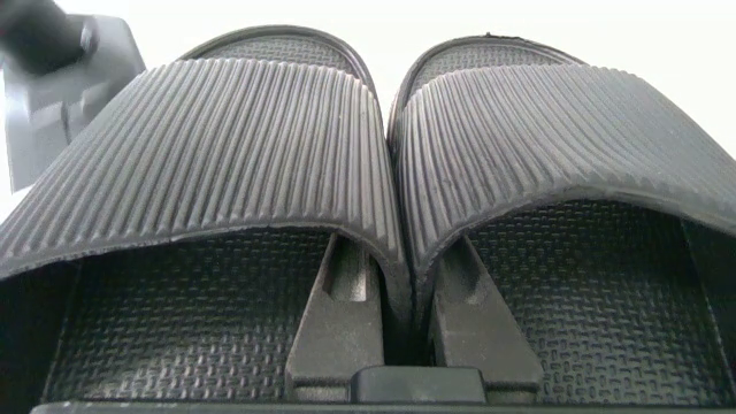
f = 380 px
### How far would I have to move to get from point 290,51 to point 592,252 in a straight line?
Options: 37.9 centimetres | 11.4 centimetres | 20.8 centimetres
11.4 centimetres

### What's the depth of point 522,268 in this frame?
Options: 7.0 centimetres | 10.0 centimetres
10.0 centimetres

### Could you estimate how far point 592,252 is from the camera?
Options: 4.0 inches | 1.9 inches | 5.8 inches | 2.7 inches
4.0 inches

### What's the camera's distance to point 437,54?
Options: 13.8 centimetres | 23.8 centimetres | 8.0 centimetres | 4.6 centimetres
13.8 centimetres

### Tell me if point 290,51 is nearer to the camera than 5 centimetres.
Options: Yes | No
No

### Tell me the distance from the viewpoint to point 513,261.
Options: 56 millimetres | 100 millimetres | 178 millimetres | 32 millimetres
100 millimetres

